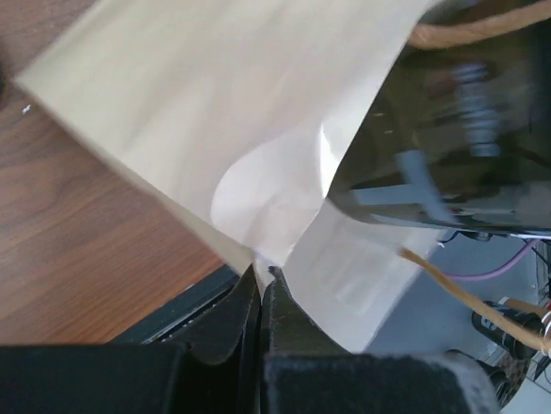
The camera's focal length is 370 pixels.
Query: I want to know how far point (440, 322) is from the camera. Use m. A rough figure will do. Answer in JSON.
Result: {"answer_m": 0.68}
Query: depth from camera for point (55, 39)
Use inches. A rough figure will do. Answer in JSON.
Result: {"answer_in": 12}
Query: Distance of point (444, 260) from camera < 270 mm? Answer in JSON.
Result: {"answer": false}
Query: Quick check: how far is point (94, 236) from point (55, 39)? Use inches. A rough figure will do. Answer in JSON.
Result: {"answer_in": 7}
